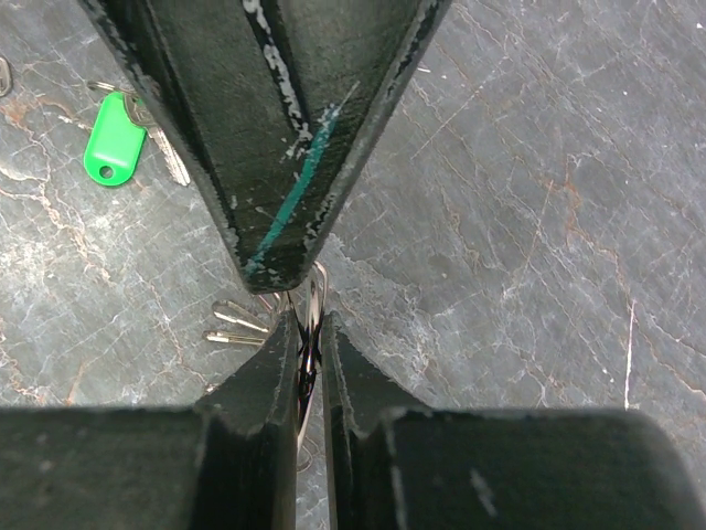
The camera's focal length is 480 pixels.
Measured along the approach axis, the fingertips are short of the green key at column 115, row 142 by 0.105 metres.
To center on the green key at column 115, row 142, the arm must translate left.
